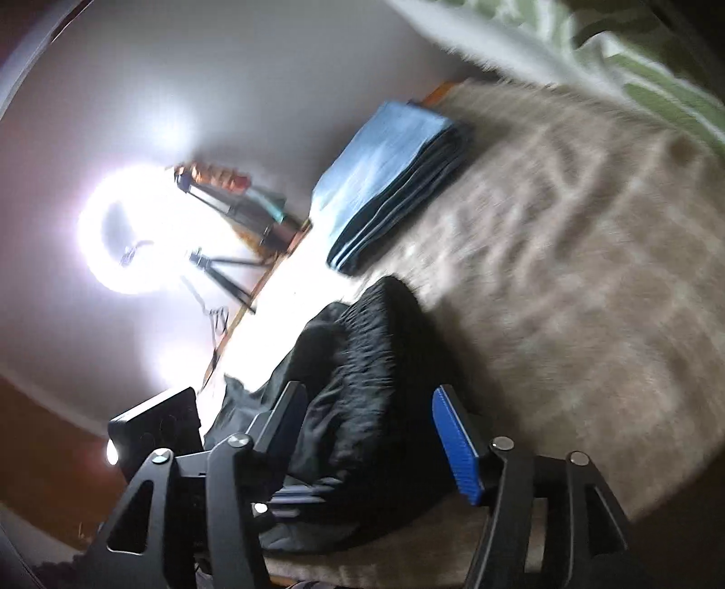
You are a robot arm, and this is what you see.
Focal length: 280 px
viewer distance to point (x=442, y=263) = 0.251 meters.
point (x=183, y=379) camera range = 0.911 meters.
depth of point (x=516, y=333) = 0.169 meters.
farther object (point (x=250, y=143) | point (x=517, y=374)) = Point (x=250, y=143).
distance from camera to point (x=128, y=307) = 0.643 meters.
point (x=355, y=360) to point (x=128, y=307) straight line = 0.873 meters.
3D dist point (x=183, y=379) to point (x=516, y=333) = 1.143 meters.
